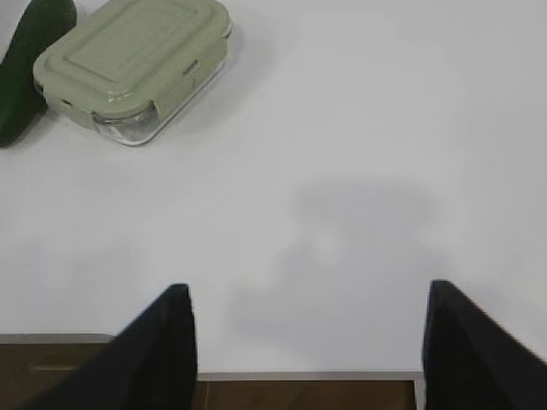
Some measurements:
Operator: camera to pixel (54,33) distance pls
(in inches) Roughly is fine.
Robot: 19 in
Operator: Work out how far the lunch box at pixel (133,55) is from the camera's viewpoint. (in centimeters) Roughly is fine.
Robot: 42 cm
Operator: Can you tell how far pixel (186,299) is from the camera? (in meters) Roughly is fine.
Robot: 0.11 m
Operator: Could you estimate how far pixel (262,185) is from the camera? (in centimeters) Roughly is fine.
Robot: 42 cm
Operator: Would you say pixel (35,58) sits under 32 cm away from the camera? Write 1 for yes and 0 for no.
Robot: 0
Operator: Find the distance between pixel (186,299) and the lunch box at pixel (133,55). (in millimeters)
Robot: 345 mm
